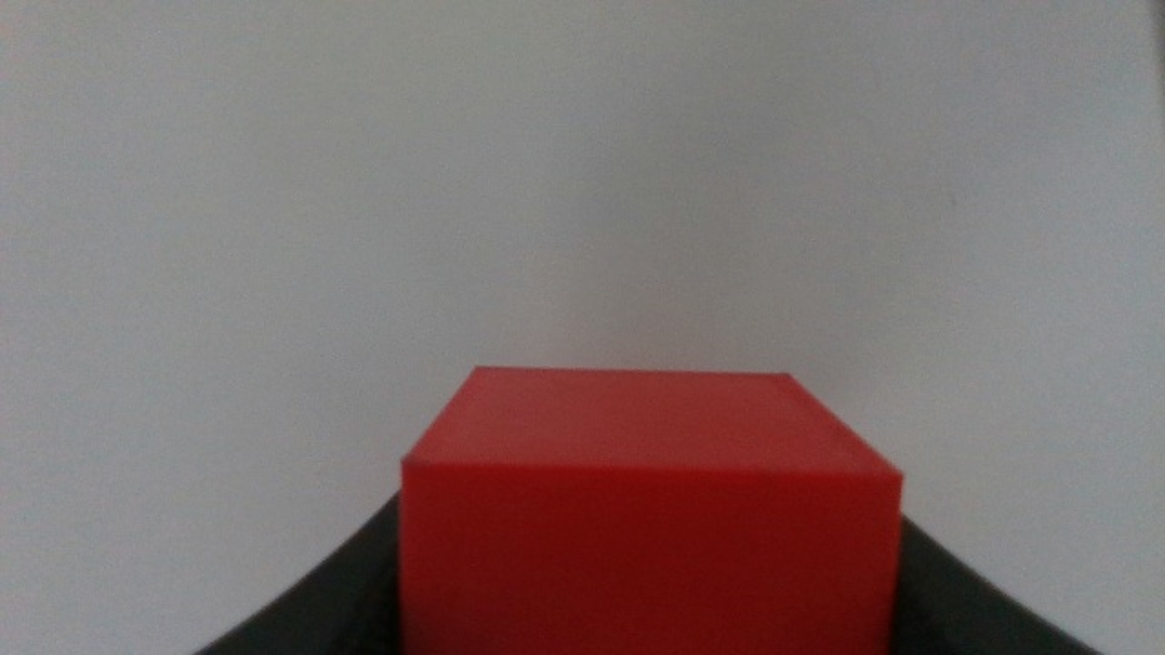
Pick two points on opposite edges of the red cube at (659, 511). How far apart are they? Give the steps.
True size: about 5.5 cm
Edges: (399, 511), (900, 511)
Size in the image = 900 - 399 = 501 px
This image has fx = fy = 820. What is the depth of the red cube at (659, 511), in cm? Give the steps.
Depth = focal length * true size / size in the image = 820 * 5.5 / 501 = 9.0 cm
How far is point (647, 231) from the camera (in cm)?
17.1
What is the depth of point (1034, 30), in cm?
17.1
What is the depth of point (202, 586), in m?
0.17
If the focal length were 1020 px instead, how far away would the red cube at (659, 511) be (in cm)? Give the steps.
Depth = focal length * true size / size in the image = 1020 * 5.5 / 501 = 11.2 cm
